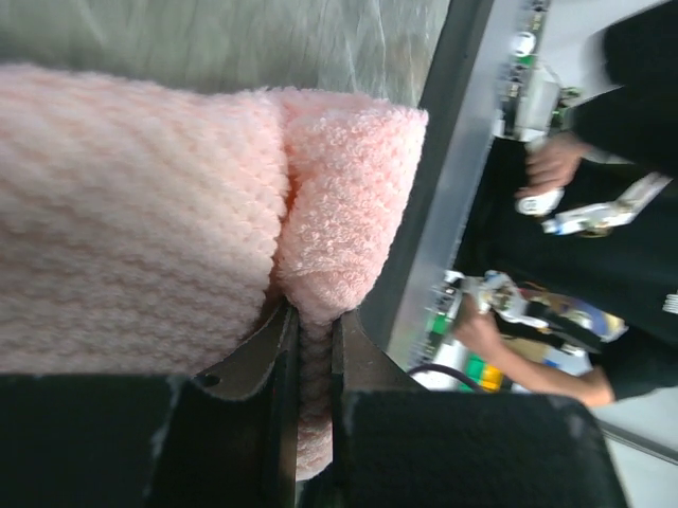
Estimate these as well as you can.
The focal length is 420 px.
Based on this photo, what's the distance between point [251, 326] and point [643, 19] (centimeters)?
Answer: 12.3 cm
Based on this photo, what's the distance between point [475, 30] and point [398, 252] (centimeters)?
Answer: 18.4 cm
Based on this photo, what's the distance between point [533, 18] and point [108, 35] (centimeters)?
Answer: 79.9 cm
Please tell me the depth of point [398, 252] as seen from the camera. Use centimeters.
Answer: 31.4 cm
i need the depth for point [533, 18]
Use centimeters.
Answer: 68.3 cm
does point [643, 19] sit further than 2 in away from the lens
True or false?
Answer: true
